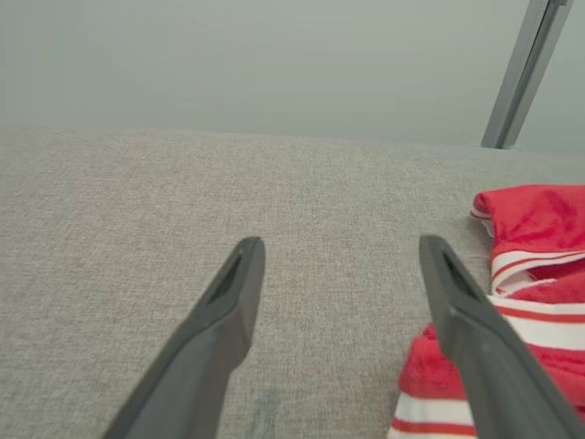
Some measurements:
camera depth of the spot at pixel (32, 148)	32.4 cm
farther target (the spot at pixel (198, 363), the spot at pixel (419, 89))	the spot at pixel (419, 89)
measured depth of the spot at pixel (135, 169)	28.6 cm
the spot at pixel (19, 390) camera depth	15.3 cm
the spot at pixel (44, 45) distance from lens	59.3 cm
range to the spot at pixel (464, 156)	33.7 cm
